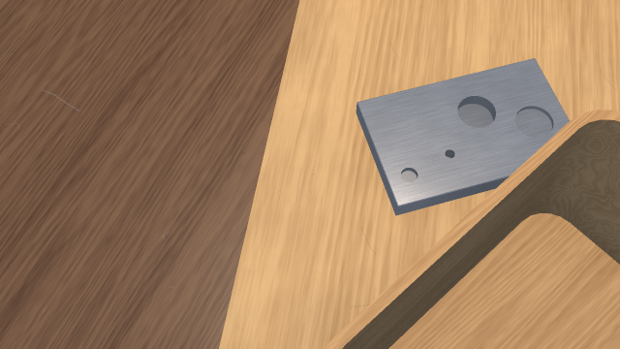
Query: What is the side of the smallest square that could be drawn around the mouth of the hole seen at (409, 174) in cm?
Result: roughly 1.1 cm
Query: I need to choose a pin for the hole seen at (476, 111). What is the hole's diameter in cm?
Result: roughly 2.6 cm
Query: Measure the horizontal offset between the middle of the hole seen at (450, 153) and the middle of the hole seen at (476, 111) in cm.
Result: roughly 3.9 cm
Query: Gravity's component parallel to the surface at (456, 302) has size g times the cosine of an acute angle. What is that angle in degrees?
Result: roughly 90 degrees
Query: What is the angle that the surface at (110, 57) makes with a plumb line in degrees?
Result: roughly 90 degrees
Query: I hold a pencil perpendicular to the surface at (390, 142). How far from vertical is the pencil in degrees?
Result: roughly 0 degrees
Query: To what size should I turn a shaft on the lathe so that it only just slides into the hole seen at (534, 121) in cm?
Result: roughly 2.5 cm
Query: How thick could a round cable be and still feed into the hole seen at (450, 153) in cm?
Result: roughly 0.7 cm
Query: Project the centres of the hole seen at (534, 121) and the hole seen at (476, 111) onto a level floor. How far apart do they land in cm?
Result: roughly 3.9 cm
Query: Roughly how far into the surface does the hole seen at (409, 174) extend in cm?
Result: roughly 0.4 cm
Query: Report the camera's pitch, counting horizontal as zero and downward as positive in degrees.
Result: roughly 61 degrees
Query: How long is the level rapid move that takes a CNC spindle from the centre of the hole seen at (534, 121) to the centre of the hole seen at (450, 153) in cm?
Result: roughly 6.4 cm
